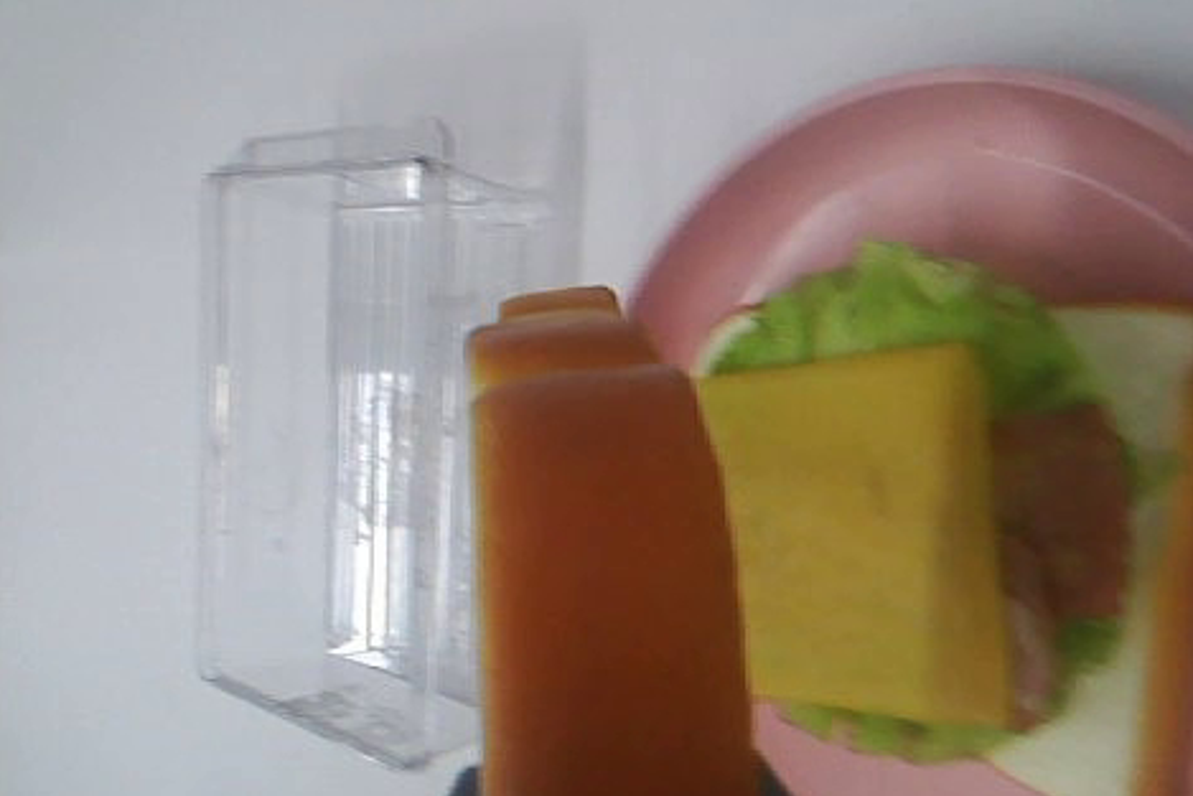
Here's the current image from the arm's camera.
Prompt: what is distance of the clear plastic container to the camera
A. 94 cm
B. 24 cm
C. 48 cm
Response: C

